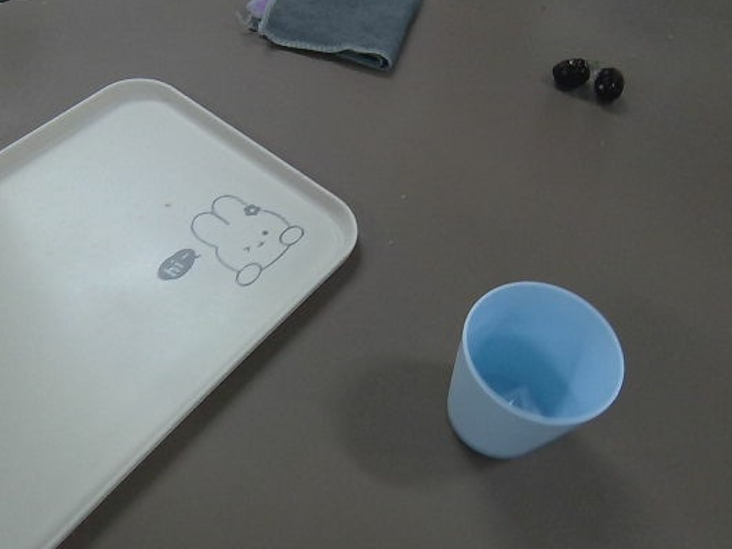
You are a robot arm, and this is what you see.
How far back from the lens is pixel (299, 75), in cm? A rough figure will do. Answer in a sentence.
From the lens, pixel (299, 75) is about 51 centimetres away.
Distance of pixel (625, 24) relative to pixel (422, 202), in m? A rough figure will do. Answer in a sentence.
A straight line from pixel (422, 202) to pixel (625, 24) would be 0.30 metres long.
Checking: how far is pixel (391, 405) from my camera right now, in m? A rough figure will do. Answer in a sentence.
Pixel (391, 405) lies at roughly 0.37 metres from the camera.
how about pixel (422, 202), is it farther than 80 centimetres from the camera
Nope
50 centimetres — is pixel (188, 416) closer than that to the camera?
Yep
